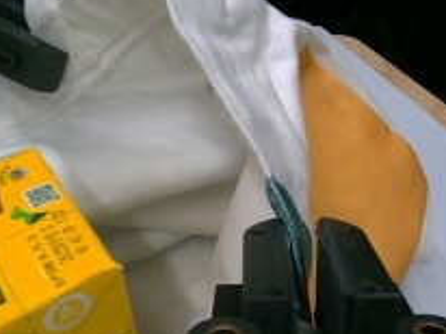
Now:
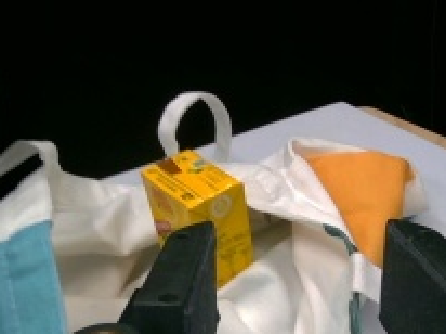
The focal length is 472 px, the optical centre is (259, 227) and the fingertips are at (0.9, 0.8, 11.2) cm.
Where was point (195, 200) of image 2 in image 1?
[7, 309]
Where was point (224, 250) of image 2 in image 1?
out of view
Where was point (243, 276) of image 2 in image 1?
out of view
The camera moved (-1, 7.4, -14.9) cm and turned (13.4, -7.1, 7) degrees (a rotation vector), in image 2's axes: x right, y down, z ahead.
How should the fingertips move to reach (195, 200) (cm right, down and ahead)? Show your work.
Match in image 1: (7, 309)
Lens distortion: small
Without the rotation = (7, 309) rotated by (-13.4, 7.1, -7) degrees = (81, 450)
Disparity in y = 450 − 200 = 250 px
Pixels from centre = 450 − 227 = 223 px
Depth = (focal length × move down − pixels from centre × move ahead) ÷ disparity = (472 × 7.4 − 223 × (-14.9)) ÷ 250 = (3492.8 − (-3322.7)) ÷ 250 = 6815.5 ÷ 250 = 27.3 cm
Right of the camera = (x − centre x) × depth ÷ focal length = (195 − 259) × 27.3 ÷ 472 = -3.7 cm
Down from the camera = (y − centre y) × depth ÷ focal length = (200 − 227) × 27.3 ÷ 472 = -1.6 cm
Offset = (right, down, depth) − fingertips = (-3.7, -1.6, 27.3) − (0.9, 0.8, 11.2) = (-4.6, -2.4, 16.1) cm
Between the fingers? no
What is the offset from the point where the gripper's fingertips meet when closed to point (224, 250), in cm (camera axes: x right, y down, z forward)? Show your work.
Match in image 1: out of view, so can't triangulate
Depth ≈ 29.7 cm
Right of the camera = (x − centre x) × depth ÷ focal length = (224 − 259) × 29.7 ÷ 472 = -2.2 cm
Down from the camera = (y − centre y) × depth ÷ focal length = (250 − 227) × 29.7 ÷ 472 = 1.4 cm
Offset = (right, down, depth) − fingertips = (-2.2, 1.4, 29.7) − (0.9, 0.8, 11.2) = (-3.1, 0.6, 18.5) cm
Between the fingers? no
